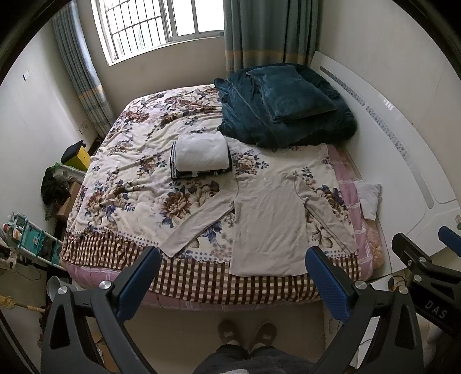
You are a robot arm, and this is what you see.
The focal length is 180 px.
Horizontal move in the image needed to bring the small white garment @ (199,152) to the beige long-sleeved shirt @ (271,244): right.
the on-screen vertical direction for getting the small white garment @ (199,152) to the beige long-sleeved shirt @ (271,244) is down
